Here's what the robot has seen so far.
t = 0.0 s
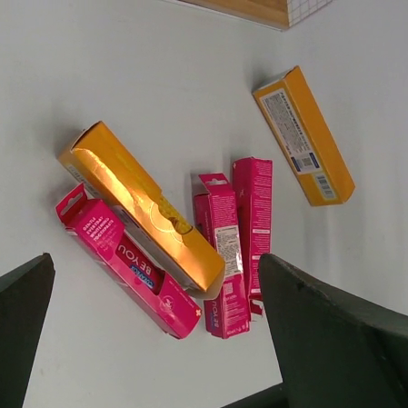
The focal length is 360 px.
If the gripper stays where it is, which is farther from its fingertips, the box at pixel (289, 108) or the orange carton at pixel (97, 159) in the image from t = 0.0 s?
the box
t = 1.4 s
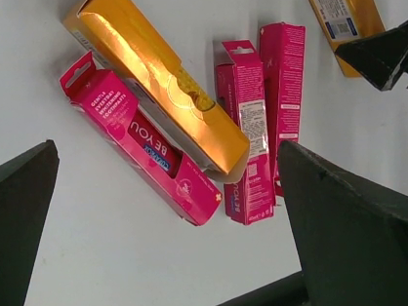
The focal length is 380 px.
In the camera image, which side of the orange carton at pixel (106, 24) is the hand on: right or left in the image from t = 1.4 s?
right
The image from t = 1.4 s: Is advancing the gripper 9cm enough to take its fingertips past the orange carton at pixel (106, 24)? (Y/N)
N
